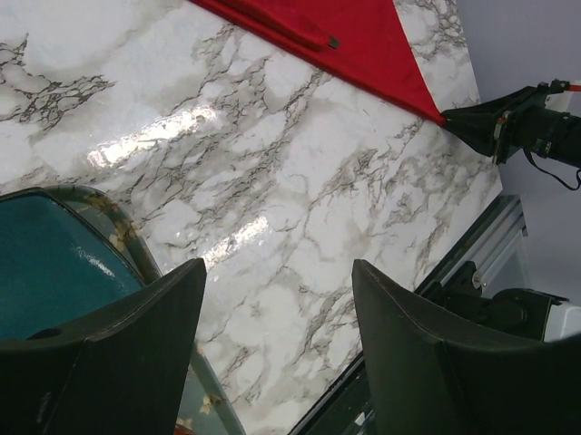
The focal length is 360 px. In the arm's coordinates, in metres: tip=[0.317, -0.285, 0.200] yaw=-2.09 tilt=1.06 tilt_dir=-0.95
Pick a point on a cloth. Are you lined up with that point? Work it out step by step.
Cloth: at (372, 58)
Spot straight below the gripper: (155, 251)
Error right in the picture ≈ 0.258 m
Error up in the picture ≈ 0.237 m
Picture right, in the arm's axes = (cos(yaw), sin(yaw)) = (cos(-2.09), sin(-2.09)) = (-0.496, -0.868)
Picture up, in the arm's axes = (-sin(yaw), cos(yaw)) = (0.868, -0.496)
Move = error right · picture right + error up · picture up = 0.258 · (-0.496, -0.868) + 0.237 · (0.868, -0.496) = (0.078, -0.341) m
Target = tip + move = (0.317, -0.285) + (0.078, -0.341) = (0.395, -0.626) m
Distance to move = √(0.078² + (-0.341)²) = 0.350 m
Lined up (within 0.02 m)? 0.350 ≥ 0.02, so no
